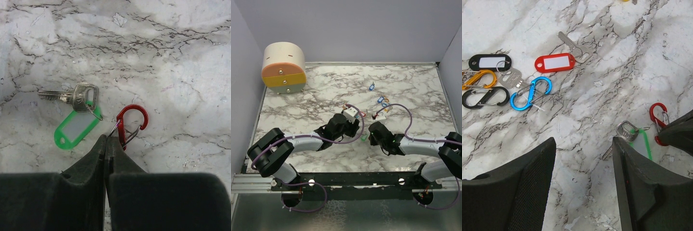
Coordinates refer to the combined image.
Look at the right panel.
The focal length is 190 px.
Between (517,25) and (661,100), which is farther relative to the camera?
(517,25)

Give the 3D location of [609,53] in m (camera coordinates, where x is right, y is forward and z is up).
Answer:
(0.042, 0.240, 0.079)

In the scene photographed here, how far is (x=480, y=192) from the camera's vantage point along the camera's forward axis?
0.050m

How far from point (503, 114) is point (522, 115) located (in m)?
0.021

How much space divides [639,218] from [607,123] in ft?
0.503

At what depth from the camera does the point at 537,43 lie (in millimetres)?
242

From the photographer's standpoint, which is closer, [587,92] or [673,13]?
[587,92]

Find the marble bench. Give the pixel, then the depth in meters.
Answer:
(669, 58), 0.241 meters

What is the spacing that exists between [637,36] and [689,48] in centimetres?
7.4

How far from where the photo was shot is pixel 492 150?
8.15 inches

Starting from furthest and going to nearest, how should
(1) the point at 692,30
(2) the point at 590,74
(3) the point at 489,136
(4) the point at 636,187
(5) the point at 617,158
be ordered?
(1) the point at 692,30 → (2) the point at 590,74 → (3) the point at 489,136 → (5) the point at 617,158 → (4) the point at 636,187

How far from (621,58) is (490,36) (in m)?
0.166

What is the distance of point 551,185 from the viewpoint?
0.652 feet

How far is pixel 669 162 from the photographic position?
206 millimetres

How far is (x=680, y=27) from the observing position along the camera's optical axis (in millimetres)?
254

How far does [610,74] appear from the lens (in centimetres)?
23.3

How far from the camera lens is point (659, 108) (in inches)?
8.77

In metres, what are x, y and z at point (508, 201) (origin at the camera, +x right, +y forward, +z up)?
(-0.023, 0.065, -0.029)
